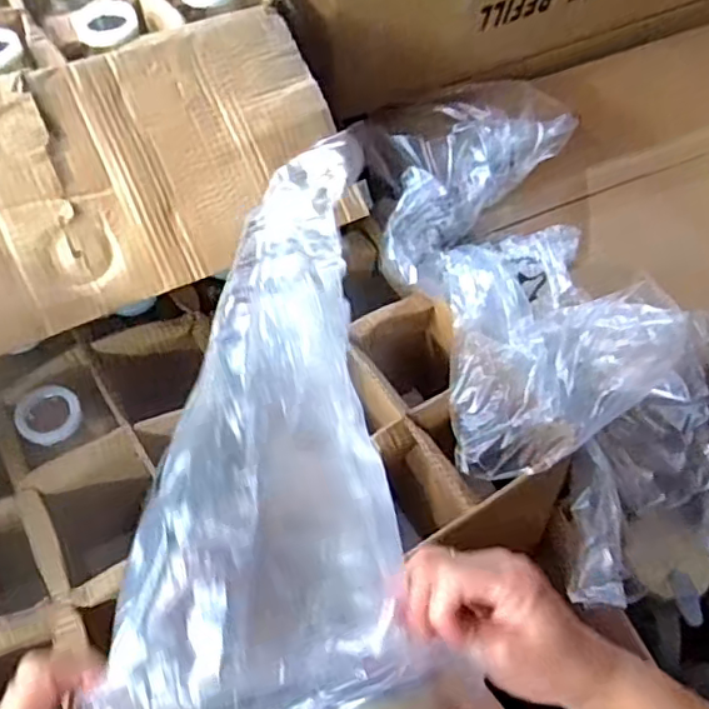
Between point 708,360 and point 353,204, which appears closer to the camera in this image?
point 708,360

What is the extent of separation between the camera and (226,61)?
698 millimetres

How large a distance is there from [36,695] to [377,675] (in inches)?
6.20

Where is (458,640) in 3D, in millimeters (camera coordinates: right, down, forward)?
(54, 149, 370)

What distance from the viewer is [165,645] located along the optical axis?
312 millimetres

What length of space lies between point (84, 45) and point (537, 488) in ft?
2.009

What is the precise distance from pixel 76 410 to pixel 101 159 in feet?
0.741

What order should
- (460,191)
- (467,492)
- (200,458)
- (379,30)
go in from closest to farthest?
(200,458) → (467,492) → (460,191) → (379,30)

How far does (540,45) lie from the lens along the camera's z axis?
1004 millimetres

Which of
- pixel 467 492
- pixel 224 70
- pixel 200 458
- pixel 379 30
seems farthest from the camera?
pixel 379 30

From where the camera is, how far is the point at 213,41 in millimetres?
698

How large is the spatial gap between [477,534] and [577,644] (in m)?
0.355

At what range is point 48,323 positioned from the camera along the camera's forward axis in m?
0.622

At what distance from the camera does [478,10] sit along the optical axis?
90.6 cm

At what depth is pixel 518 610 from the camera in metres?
0.375

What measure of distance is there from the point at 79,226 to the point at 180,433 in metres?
0.346

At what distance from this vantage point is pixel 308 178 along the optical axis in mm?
475

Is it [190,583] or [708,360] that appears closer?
[190,583]

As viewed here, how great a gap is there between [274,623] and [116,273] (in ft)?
1.350

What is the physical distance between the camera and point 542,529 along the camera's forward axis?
0.710 metres

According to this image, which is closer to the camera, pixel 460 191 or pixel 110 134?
pixel 110 134

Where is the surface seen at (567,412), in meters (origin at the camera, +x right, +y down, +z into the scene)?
(0.192, 0.053, 0.657)

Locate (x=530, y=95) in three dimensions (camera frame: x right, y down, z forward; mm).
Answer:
(202, -295, 858)
